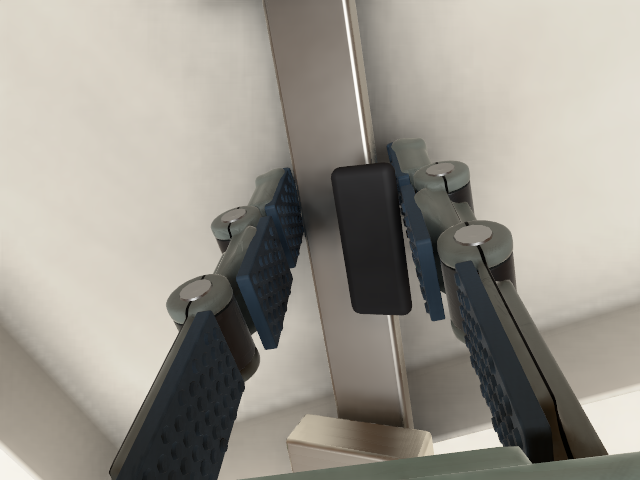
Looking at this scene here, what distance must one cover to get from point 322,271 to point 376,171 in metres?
0.054

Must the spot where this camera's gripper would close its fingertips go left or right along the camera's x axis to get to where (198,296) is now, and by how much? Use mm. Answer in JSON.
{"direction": "left", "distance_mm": 37}

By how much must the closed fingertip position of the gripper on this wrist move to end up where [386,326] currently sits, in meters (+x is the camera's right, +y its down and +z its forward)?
(0.016, 0.041, 0.009)

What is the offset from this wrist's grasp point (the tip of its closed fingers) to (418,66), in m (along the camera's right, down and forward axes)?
(0.027, -0.052, 0.011)

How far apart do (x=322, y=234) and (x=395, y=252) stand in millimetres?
38

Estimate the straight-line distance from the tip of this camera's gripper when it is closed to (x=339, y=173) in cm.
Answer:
2.4

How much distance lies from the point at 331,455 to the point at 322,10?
15.0cm

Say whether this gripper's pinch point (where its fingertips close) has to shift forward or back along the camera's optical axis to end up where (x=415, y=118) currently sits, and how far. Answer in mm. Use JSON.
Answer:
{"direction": "forward", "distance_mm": 20}

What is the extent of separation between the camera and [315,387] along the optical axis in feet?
0.852

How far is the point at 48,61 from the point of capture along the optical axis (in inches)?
7.37

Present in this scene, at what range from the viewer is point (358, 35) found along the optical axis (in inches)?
6.18

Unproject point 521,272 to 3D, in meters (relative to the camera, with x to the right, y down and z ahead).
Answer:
(0.089, 0.014, 0.220)

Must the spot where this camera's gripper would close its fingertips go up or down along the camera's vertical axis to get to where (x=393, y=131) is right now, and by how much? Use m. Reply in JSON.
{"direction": "up", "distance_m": 0.031}

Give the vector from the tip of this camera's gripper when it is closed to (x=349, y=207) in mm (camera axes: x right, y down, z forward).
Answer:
(1, 1, -20)

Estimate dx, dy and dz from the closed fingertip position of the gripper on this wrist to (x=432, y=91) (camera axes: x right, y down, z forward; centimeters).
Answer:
(3.3, -4.4, 1.5)

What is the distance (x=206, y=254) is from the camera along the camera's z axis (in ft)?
0.737

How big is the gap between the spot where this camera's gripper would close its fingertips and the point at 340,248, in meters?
0.016

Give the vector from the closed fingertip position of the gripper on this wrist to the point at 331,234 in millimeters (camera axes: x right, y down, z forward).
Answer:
(-4, 9, 8)

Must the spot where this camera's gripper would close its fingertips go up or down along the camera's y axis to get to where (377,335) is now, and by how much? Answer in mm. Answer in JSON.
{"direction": "down", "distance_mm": 45}

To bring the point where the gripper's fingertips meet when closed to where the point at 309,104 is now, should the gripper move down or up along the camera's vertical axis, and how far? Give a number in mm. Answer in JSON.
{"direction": "up", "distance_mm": 34}
